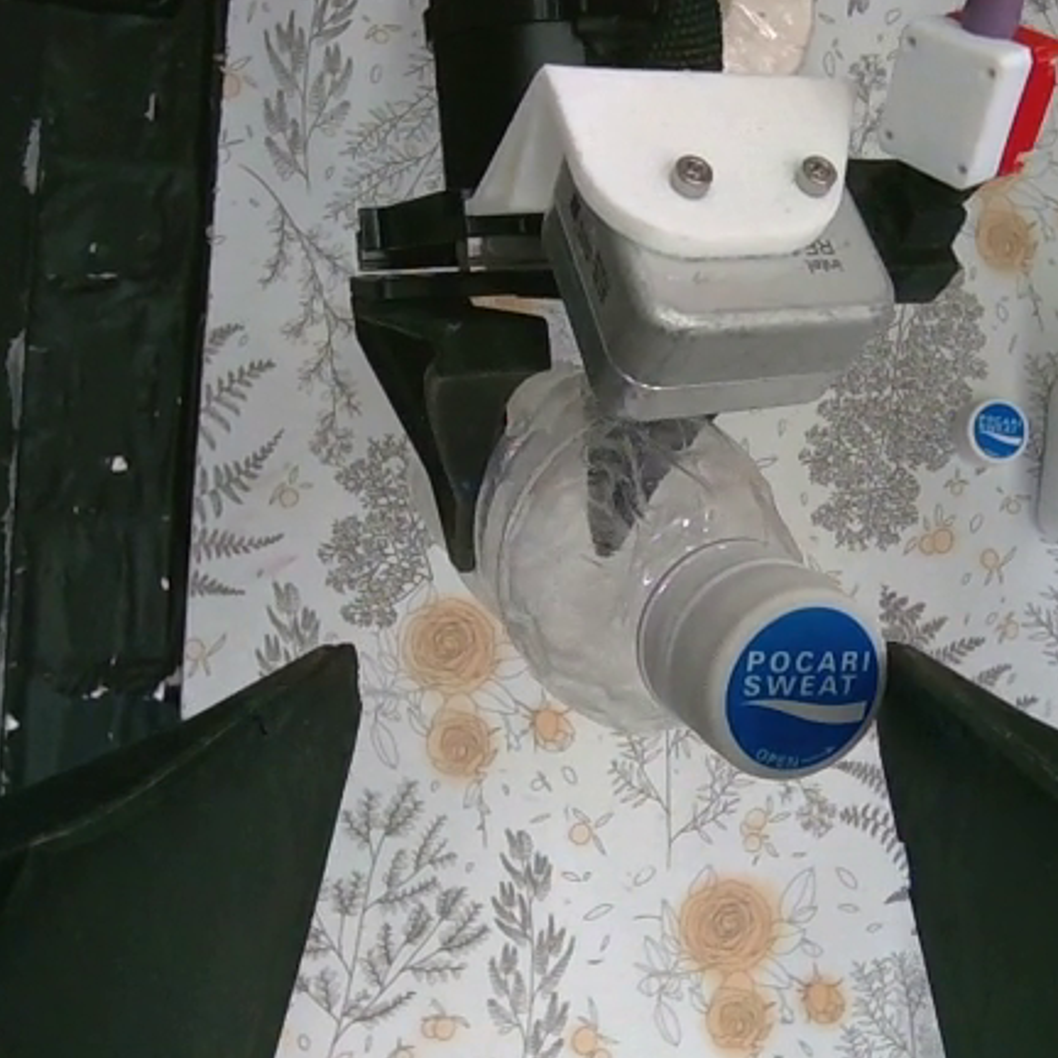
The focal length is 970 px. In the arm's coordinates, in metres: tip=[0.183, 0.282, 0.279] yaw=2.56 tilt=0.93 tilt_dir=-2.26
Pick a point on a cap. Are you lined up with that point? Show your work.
Cap: at (760, 655)
Going straight down, the gripper lands at: (600, 660)
Error right in the image: about 0.017 m
Error up in the image: about 0.003 m
Image right, in the arm's axes = (cos(yaw), sin(yaw)) = (cos(2.56), sin(2.56)) = (-0.836, 0.549)
Image up, in the arm's axes = (-sin(yaw), cos(yaw)) = (-0.549, -0.836)
Move = error right * image right + error up * image up = 0.017 * (-0.836, 0.549) + 0.003 * (-0.549, -0.836) = (-0.016, 0.007) m
Goal = tip + move = (0.183, 0.282) + (-0.016, 0.007) = (0.167, 0.289) m
Distance to move = sqrt((-0.016)^2 + 0.007^2) = 0.017 m
Lined up (within 0.02 m)? 0.017 < 0.02, so yes
